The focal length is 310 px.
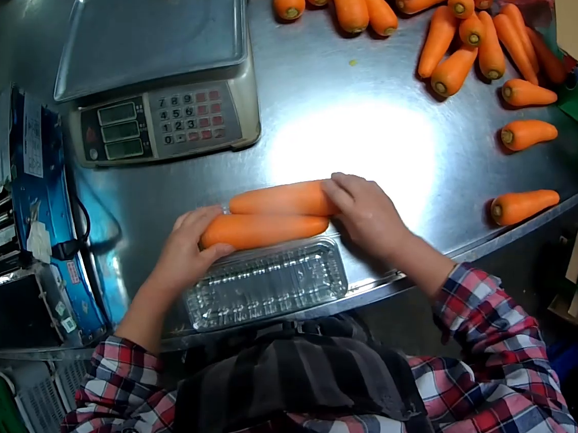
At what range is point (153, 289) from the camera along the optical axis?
14.07 inches

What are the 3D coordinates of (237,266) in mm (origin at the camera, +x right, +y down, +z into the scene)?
(-77, 75, 460)

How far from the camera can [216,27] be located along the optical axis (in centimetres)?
40.1

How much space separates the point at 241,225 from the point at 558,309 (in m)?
1.484

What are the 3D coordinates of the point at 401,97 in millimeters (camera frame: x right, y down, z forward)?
(197, -206, 497)

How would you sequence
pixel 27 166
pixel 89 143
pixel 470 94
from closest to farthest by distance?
pixel 27 166, pixel 89 143, pixel 470 94

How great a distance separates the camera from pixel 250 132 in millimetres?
464

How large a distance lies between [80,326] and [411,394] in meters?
0.465

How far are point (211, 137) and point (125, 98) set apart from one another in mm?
156

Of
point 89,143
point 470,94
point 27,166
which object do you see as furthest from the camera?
point 470,94

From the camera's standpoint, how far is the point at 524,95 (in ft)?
1.508

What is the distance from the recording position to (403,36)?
1.670ft

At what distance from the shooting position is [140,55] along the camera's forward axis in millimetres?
395

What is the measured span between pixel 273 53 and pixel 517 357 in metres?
0.575

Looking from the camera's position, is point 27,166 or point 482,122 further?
point 482,122

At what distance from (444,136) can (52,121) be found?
2.349ft

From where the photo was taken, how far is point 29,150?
36.5cm

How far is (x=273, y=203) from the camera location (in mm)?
449

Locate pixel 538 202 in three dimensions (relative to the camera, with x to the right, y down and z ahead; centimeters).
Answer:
(46.6, -1.3, 45.2)

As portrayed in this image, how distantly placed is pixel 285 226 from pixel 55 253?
1.249 feet

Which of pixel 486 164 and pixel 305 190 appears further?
pixel 486 164

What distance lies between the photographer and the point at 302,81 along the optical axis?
1.639 ft

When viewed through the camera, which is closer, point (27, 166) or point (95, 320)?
point (27, 166)
